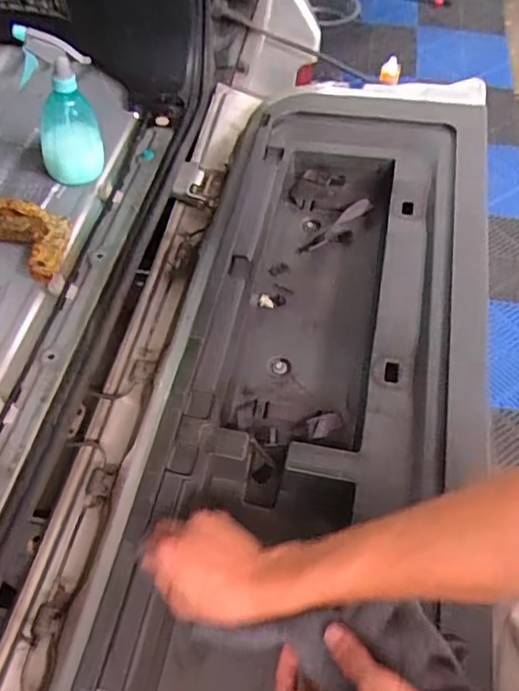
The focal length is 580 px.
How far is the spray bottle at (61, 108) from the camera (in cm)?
77.6
